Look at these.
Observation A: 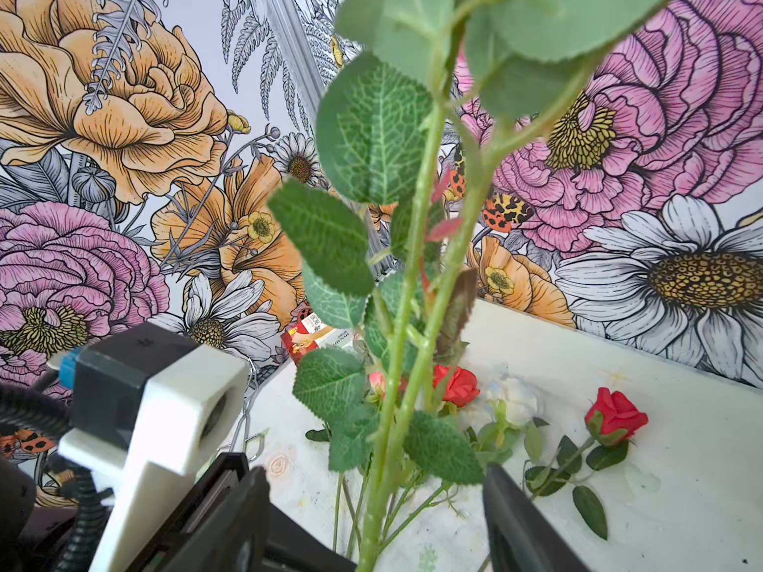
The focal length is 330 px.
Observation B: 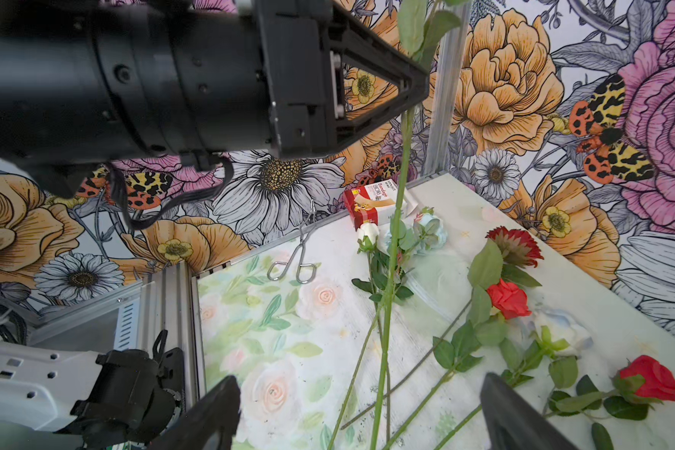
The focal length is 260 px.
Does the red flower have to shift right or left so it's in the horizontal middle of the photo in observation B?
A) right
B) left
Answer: B
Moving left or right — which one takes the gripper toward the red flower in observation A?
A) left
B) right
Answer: B
